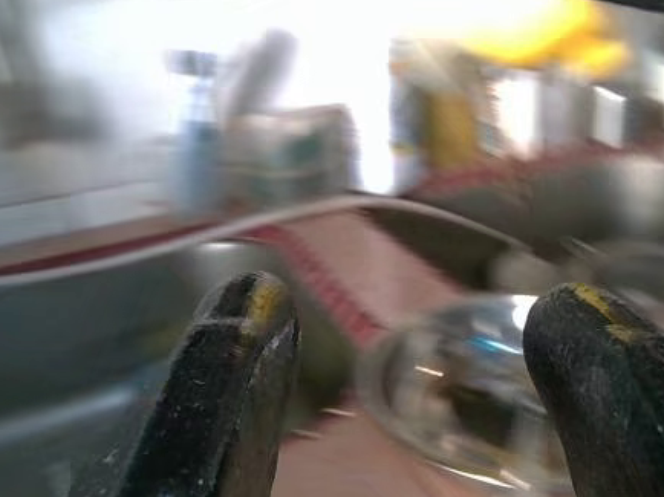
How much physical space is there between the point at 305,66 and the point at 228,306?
589mm

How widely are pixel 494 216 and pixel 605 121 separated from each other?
19.4cm

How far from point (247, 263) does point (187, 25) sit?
233 mm

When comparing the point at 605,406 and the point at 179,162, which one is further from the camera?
the point at 179,162

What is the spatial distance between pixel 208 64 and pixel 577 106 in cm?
43.0

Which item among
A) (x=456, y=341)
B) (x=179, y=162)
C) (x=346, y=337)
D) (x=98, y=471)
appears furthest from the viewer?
(x=179, y=162)

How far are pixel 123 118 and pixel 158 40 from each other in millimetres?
80

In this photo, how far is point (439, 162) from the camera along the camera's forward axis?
0.692 meters

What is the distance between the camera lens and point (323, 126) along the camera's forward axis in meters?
0.563

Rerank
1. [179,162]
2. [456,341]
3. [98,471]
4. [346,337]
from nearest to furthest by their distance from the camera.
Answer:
1. [98,471]
2. [456,341]
3. [346,337]
4. [179,162]

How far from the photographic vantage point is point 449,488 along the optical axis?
24.9cm

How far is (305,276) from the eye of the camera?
0.478 m

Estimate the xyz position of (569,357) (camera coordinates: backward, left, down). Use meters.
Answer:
(-0.086, -0.034, 0.015)

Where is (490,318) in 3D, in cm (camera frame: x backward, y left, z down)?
(-33.4, -8.7, 3.9)

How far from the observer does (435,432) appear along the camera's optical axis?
0.267 metres

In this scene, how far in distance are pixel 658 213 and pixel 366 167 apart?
36.5 centimetres

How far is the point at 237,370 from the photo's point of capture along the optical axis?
0.231ft

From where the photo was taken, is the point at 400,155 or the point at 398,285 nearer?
the point at 398,285

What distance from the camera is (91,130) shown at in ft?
1.942

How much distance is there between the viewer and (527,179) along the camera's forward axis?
0.678m

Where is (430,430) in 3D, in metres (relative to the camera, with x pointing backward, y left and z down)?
(-0.267, -0.043, 0.080)

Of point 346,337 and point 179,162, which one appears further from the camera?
point 179,162

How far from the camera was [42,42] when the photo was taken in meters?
0.554
